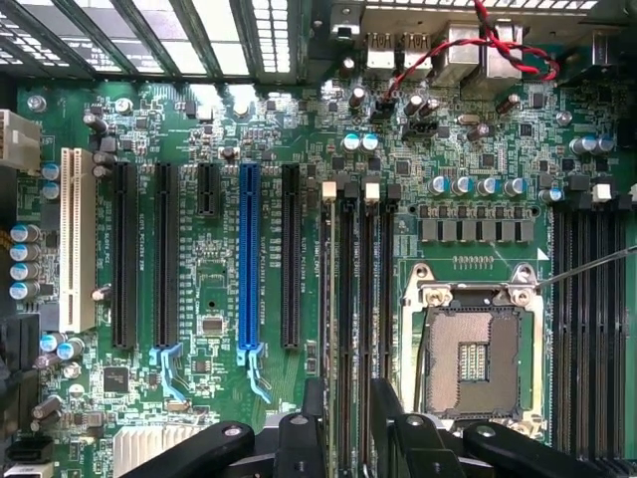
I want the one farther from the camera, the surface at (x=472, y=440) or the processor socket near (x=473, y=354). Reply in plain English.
The processor socket near (x=473, y=354) lies farther out.
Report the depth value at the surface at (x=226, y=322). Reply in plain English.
Estimated at 7.8 in.
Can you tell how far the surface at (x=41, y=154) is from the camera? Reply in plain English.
7.6 in or so.
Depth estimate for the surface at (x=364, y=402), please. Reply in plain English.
About 7.9 in.
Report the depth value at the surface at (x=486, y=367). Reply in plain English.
The camera is 8.0 in from the surface at (x=486, y=367).
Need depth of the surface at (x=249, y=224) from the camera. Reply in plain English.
The camera is 7.5 in from the surface at (x=249, y=224).
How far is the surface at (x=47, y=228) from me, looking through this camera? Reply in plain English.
Around 7.5 in.
